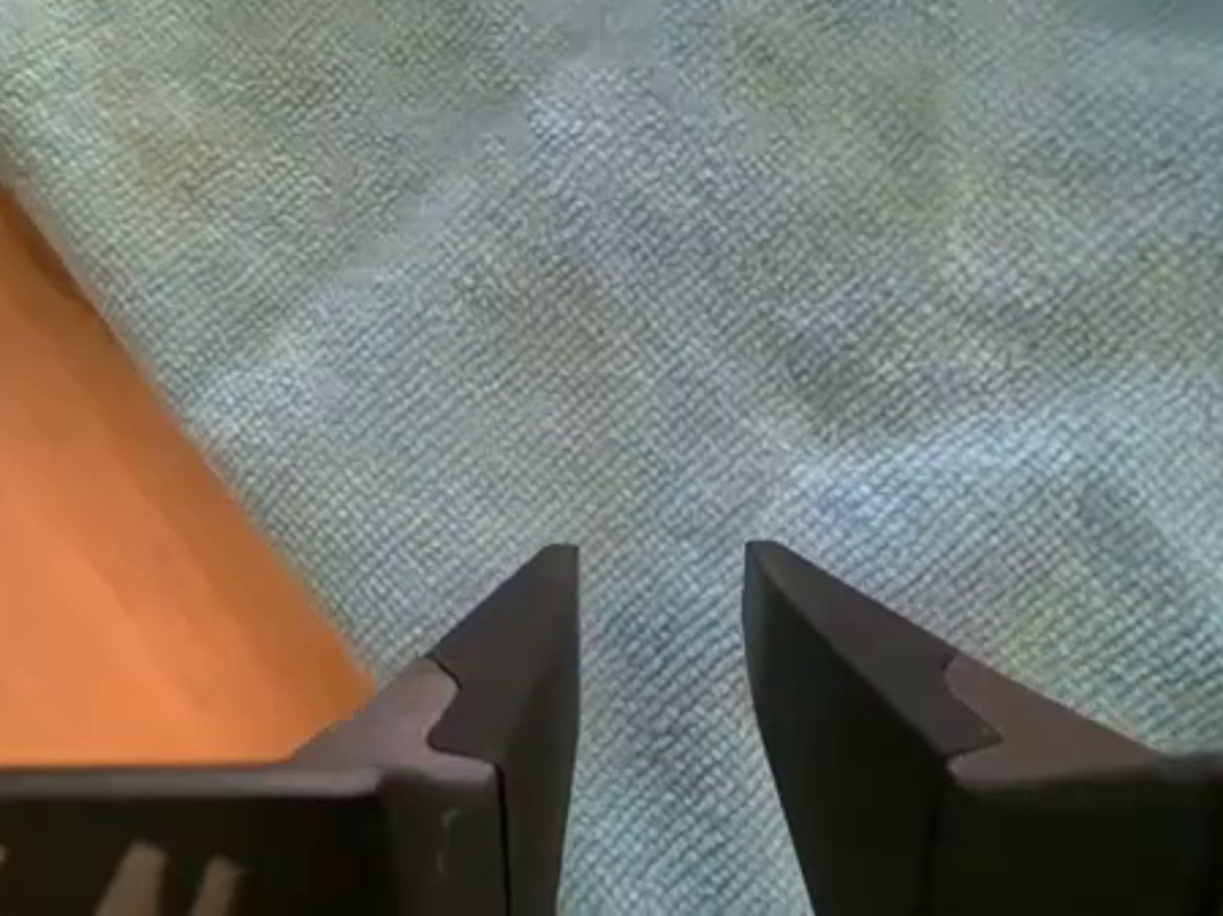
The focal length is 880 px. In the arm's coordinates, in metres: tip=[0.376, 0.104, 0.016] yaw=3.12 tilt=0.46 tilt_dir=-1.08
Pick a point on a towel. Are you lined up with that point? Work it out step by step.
Towel: pixel (789, 265)
Going straight down, the gripper lands at: (684, 564)
Offset right in the image ≈ 0.014 m
Offset up in the image ≈ 0.043 m
Image right, in the arm's axes = (cos(yaw), sin(yaw)) = (cos(3.12), sin(3.12)) = (-1.000, 0.022)
Image up, in the arm's axes = (-sin(yaw), cos(yaw)) = (-0.022, -1.000)
Move = offset right × image right + offset up × image up = 0.014 × (-1.000, 0.022) + 0.043 × (-0.022, -1.000) = (-0.015, -0.043) m
Goal = tip + move = (0.376, 0.104) + (-0.015, -0.043) = (0.361, 0.061) m
Length of the move = √((-0.015)² + (-0.043)²) = 0.046 m
Lined up (within 0.02 m)? 0.046 ≥ 0.02, so no
